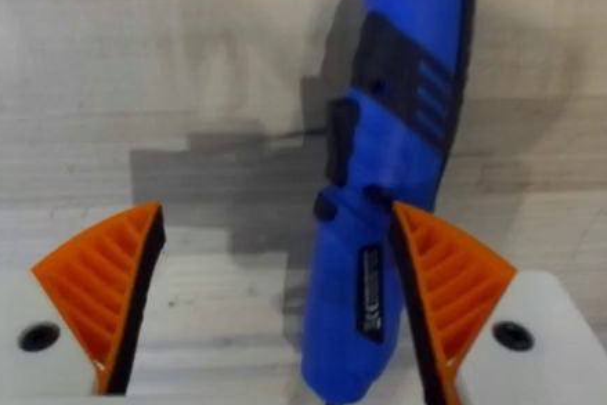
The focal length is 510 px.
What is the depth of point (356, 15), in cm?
20.8
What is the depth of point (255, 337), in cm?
27.3
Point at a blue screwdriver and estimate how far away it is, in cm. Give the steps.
Pixel: (389, 184)
Edge pixels: (328, 179), (434, 199)
Size in pixels = √((434 − 328)² + (199 − 179)²) = 108 px
Actual size ≈ 4.3 cm
Distance = focal length × actual size / size in pixels = 510 × 4.3 / 108 = 20.3 cm
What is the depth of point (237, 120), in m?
0.226
